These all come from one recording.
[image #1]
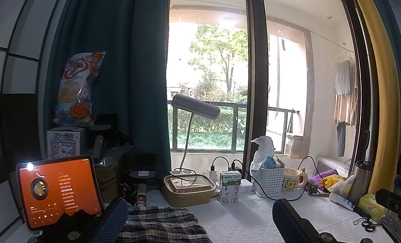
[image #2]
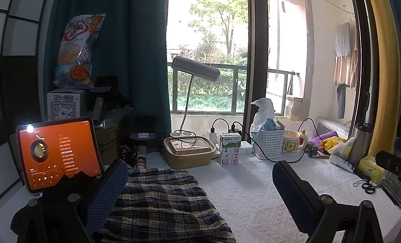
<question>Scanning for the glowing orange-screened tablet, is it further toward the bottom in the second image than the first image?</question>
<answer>No</answer>
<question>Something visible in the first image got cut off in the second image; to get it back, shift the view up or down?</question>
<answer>Up</answer>
